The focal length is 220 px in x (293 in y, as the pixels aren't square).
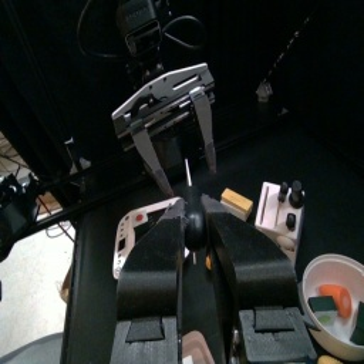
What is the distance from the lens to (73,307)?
1.660 feet

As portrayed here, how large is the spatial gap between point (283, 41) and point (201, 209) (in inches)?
30.88

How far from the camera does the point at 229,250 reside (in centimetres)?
8.5

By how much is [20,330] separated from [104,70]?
5.071 feet

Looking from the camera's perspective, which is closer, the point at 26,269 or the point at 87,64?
the point at 87,64

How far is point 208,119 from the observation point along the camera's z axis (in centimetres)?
29.8

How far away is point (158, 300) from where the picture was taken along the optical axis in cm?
7.1

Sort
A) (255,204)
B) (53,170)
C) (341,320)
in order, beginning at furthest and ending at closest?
(53,170) > (255,204) > (341,320)

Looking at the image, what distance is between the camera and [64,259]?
1800mm

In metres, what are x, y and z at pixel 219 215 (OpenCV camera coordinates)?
(0.019, 0.011, 0.112)

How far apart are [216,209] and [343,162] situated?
0.629 meters

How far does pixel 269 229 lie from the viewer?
0.396 metres

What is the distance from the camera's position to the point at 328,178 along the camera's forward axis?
570 millimetres

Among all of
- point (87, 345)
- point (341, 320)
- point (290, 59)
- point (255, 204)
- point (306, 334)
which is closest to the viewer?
point (306, 334)

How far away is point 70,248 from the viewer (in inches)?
73.02

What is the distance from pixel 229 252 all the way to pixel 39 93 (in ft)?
2.720

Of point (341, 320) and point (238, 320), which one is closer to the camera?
point (238, 320)

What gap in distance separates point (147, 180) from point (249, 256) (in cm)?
63.9

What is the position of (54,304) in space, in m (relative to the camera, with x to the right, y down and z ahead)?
(-0.900, 0.626, 1.568)

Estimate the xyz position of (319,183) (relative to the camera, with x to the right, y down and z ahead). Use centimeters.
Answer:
(35.0, -0.6, 56.7)

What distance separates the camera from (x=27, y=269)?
1829 mm

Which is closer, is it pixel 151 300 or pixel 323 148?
pixel 151 300

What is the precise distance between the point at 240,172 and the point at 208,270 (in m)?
0.262
